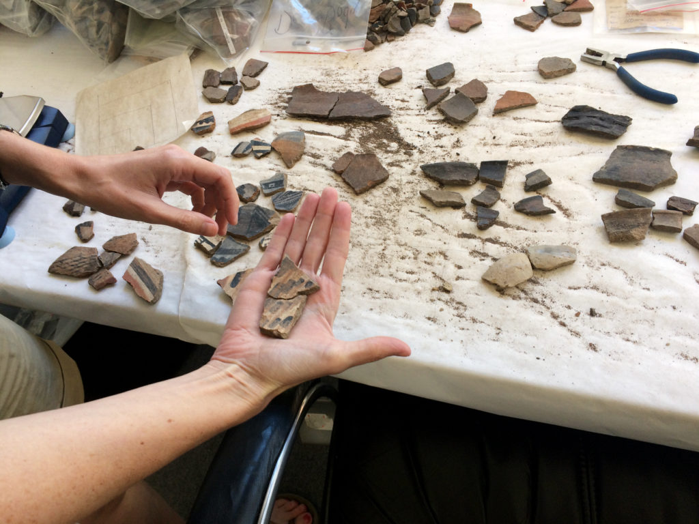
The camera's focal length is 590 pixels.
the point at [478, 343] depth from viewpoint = 20.8in
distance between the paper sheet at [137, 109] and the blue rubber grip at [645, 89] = 24.9in
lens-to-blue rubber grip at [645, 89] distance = 27.4in
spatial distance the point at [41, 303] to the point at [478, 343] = 17.3in
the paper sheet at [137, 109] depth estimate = 30.8in
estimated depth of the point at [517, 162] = 26.1in
